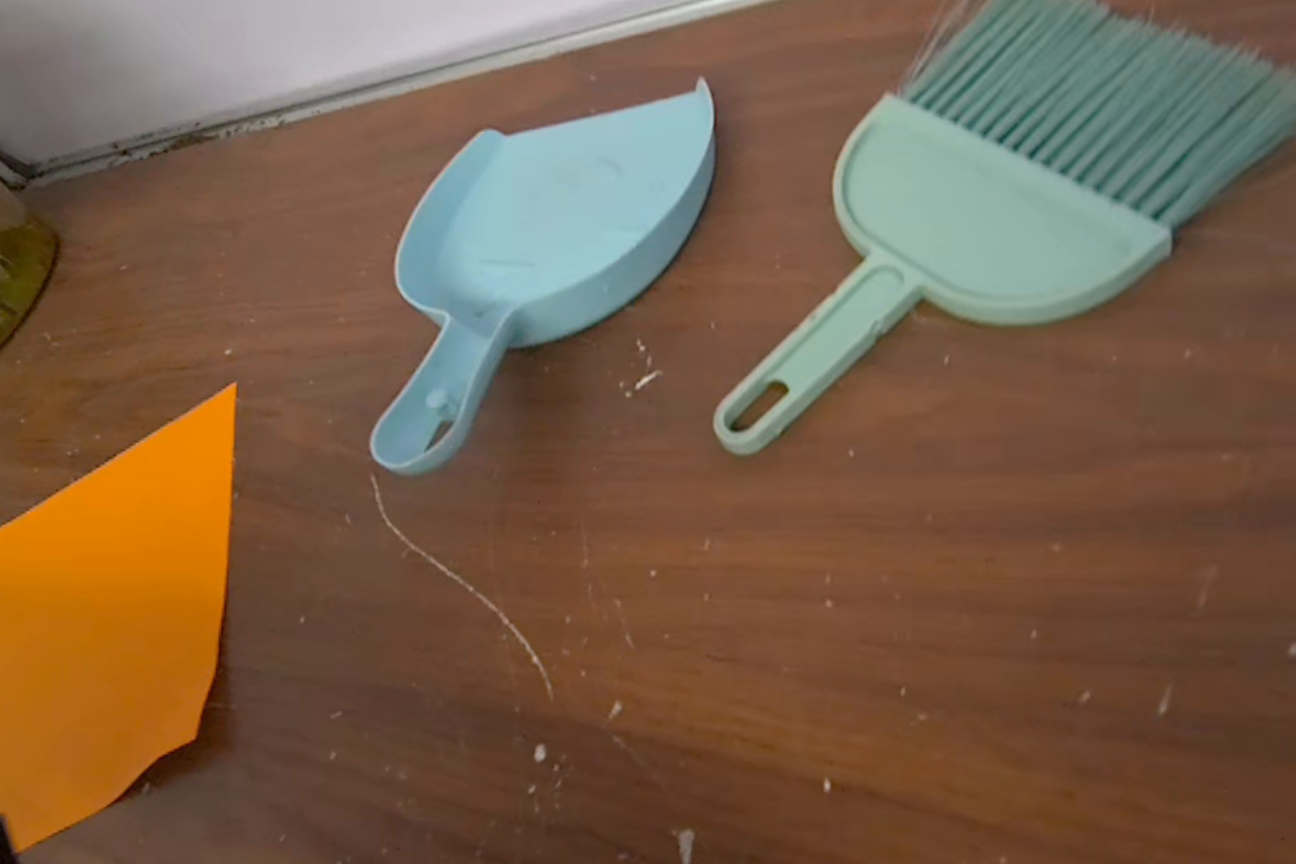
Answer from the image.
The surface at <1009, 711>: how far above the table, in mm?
0
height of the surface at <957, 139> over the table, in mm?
15
